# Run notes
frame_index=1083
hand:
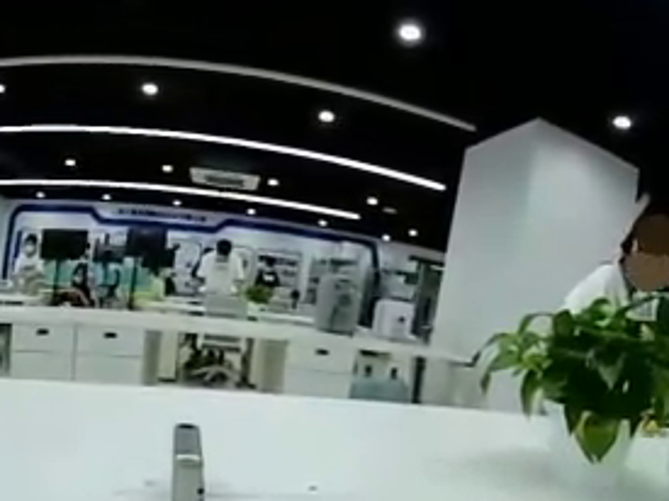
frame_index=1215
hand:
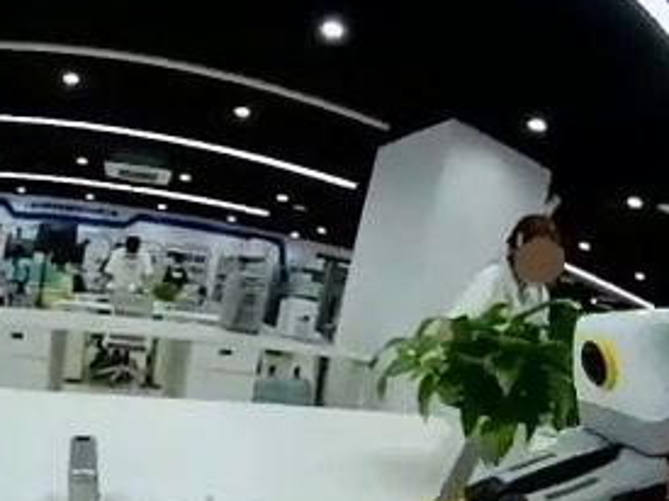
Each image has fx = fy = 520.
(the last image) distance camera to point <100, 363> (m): 4.38
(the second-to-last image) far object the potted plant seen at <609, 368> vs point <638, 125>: point <638, 125>
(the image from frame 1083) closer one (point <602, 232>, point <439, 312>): point <602, 232>
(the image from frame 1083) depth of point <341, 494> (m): 0.56
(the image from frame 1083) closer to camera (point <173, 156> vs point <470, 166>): point <470, 166>
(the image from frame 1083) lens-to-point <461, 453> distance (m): 0.79
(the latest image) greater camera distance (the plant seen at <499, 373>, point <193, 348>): point <193, 348>
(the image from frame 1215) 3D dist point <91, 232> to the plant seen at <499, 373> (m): 5.35
